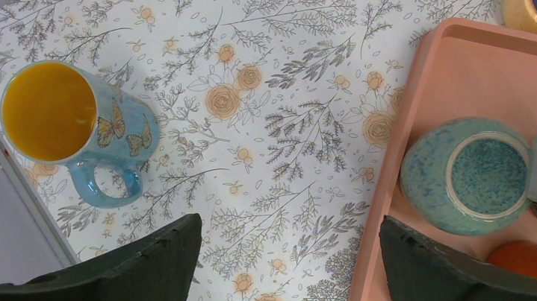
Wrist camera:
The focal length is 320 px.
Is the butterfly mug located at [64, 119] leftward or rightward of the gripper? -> Left.
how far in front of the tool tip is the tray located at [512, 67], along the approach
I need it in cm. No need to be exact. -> Approximately 23 cm.
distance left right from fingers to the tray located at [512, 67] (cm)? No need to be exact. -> Right by 24 cm.
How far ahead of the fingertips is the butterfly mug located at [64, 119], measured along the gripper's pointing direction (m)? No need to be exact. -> Approximately 0.18 m.
